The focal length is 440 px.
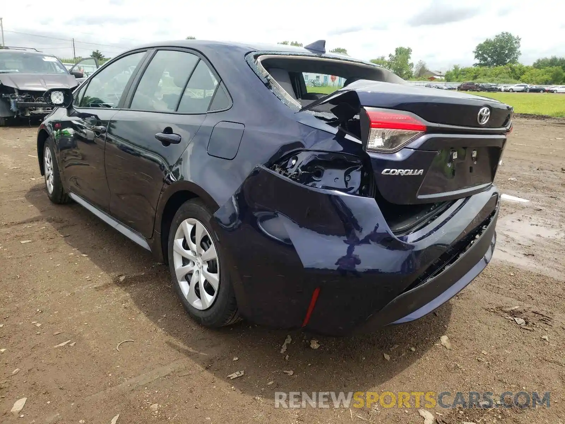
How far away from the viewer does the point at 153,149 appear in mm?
2875

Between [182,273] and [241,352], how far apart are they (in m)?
0.63

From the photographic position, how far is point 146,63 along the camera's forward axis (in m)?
3.33

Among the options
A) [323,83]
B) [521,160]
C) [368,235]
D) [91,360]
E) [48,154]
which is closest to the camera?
[368,235]

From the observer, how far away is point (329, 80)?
9.87ft

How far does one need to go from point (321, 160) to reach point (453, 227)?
78 cm

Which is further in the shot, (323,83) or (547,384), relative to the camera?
(323,83)

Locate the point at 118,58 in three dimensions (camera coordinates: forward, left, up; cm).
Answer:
(376, 140, 132)

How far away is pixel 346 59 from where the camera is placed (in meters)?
3.11

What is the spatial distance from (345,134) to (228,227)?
0.75 m

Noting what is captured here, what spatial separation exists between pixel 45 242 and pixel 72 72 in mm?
10078

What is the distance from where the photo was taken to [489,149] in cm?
250

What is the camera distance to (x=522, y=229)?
4535 millimetres

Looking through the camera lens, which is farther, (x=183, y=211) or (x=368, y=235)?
(x=183, y=211)

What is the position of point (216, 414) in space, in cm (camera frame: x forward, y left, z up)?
(204, 31, -94)

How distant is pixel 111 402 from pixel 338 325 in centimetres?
115

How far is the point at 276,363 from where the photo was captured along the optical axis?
2428 millimetres

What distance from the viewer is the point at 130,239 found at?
3344 millimetres

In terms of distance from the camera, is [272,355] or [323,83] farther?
[323,83]

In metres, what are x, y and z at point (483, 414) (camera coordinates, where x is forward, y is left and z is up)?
(2.08, -0.95, -0.96)

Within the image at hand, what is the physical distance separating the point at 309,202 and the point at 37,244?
304cm

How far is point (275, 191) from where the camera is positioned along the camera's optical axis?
206cm

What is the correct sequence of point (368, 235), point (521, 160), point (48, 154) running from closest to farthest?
point (368, 235), point (48, 154), point (521, 160)
